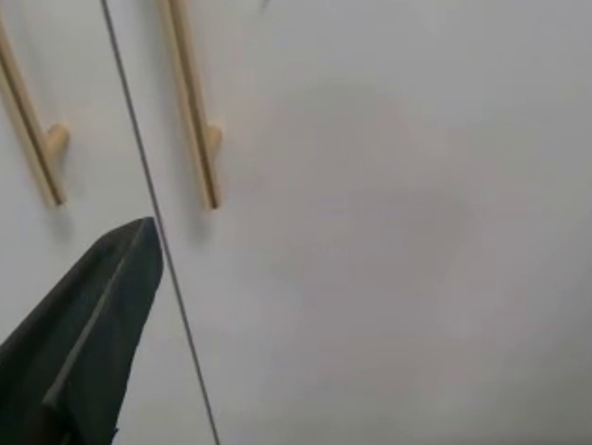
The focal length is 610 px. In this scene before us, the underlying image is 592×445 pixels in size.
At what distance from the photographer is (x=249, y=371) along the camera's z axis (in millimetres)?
408

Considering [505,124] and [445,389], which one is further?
[445,389]

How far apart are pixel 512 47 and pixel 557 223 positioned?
0.342 ft

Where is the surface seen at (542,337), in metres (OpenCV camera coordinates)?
(0.156, 0.073, 0.367)

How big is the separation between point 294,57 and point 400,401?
0.259m

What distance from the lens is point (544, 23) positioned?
9.89 inches

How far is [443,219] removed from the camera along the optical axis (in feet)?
1.041

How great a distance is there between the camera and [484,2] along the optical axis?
0.249 m

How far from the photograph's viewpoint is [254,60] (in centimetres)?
27.3

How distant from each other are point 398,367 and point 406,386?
0.86 inches

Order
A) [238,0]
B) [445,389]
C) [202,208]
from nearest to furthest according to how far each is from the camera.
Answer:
[238,0]
[202,208]
[445,389]

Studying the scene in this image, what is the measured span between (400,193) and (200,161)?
0.331 feet

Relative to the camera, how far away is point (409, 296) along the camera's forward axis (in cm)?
35.4

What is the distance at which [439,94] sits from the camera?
27.5 centimetres

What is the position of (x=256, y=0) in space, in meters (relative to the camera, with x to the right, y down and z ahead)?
(-0.016, -0.091, 0.257)

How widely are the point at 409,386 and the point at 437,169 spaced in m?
0.176

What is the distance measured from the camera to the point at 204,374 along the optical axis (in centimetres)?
41.4

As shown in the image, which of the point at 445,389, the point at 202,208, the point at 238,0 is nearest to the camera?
the point at 238,0

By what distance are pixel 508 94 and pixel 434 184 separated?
0.189 feet

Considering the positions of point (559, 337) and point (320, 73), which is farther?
point (559, 337)

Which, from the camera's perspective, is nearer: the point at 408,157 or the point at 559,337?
the point at 408,157

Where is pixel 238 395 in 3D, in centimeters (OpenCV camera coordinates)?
(-4.1, 12.2, 42.5)

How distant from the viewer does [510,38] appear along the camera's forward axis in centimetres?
25.7
